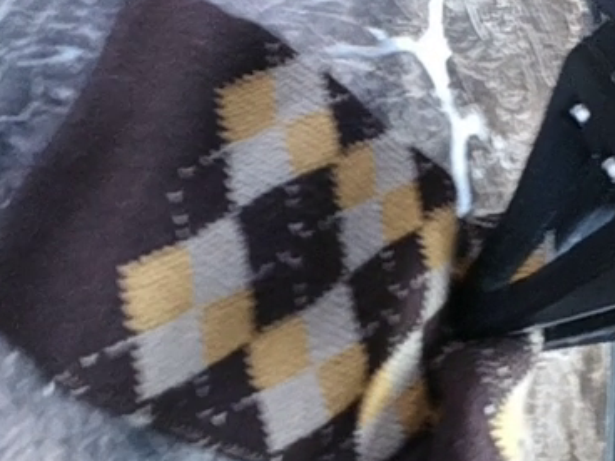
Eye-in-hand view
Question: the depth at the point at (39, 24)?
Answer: Roughly 10.5 centimetres.

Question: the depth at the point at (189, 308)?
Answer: Roughly 11.1 centimetres.

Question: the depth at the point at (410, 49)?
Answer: Roughly 17.0 centimetres.

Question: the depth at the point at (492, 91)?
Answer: Roughly 19.2 centimetres.

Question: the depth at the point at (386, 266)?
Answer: Roughly 13.9 centimetres.

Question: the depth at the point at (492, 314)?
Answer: Roughly 13.0 centimetres.

